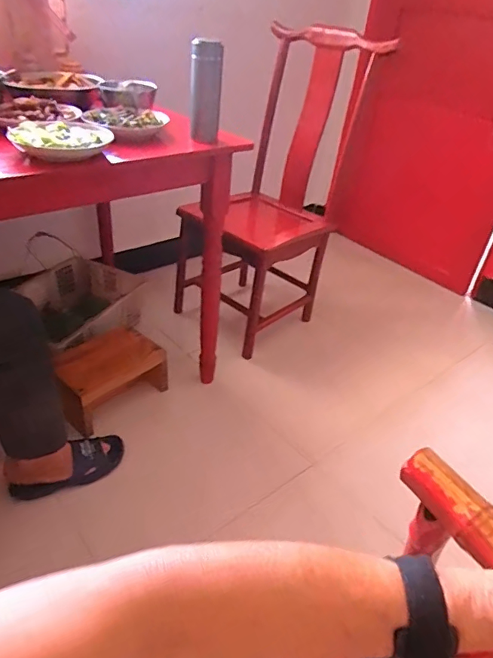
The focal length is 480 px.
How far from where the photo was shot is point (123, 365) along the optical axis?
1.349m

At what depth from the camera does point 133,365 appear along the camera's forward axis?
4.435 ft

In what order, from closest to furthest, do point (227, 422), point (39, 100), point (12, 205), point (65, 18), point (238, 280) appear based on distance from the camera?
point (12, 205)
point (39, 100)
point (65, 18)
point (227, 422)
point (238, 280)

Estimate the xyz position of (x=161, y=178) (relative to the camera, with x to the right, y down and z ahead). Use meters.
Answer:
(-0.183, -0.321, 1.023)

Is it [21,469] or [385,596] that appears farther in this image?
[21,469]

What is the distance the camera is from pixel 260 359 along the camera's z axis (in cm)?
177.4

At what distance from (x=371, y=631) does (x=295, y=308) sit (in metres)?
1.495

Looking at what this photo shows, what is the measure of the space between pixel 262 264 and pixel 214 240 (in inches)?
9.79

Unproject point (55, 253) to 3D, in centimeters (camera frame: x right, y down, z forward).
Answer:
(-63.5, -24.8, 157.4)

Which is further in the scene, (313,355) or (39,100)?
(313,355)

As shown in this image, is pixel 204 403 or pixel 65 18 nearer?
pixel 65 18

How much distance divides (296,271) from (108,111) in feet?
2.771

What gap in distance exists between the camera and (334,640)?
272mm

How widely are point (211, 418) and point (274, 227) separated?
0.748m

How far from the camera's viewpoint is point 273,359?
70.61 inches

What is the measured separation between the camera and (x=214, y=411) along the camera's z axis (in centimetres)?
149.9

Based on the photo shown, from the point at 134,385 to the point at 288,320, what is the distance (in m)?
0.656

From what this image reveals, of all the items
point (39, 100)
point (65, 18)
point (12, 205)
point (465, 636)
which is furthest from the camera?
point (65, 18)

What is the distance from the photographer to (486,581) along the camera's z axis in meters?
0.299

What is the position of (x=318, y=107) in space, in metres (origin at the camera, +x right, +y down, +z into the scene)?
(0.248, -0.766, 1.681)

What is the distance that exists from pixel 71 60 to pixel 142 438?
107.4cm

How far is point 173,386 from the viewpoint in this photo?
153.2 centimetres

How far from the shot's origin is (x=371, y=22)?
2.242 m
